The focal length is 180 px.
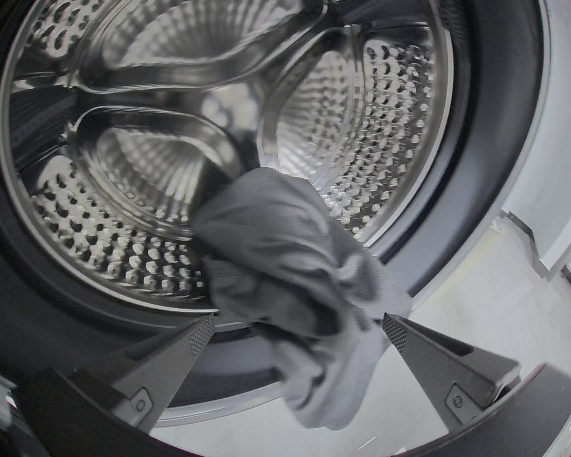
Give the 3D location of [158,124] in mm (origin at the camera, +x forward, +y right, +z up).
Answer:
(192, -175, 140)

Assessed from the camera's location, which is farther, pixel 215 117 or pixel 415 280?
pixel 215 117

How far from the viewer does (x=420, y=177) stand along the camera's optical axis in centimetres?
14.7

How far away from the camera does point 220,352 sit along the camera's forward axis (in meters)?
0.12

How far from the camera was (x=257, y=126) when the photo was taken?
0.769ft

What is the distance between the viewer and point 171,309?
118 millimetres

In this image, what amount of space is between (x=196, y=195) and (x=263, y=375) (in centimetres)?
26.6

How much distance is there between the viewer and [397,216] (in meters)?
0.17

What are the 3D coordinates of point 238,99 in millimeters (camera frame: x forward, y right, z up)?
(202, -64, 170)

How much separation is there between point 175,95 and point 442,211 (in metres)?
0.33

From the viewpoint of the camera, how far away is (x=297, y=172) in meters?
0.31

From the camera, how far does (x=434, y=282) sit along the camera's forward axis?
12.4 cm

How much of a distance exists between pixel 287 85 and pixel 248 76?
0.195 ft

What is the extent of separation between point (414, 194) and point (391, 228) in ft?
0.14

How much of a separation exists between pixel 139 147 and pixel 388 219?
343 millimetres

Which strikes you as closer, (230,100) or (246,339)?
(246,339)

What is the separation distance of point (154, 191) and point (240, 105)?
185 millimetres

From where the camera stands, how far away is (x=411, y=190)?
0.514 feet

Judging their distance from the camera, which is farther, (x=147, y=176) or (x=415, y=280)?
(x=147, y=176)

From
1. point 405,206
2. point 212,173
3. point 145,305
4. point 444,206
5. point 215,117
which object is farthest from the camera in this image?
point 212,173

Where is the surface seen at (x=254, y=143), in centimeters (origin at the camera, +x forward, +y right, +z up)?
(25.0, -4.8, 12.7)

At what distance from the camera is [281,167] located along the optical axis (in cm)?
29.9

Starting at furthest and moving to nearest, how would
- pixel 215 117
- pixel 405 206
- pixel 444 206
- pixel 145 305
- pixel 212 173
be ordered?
pixel 212 173 > pixel 215 117 > pixel 405 206 > pixel 444 206 > pixel 145 305
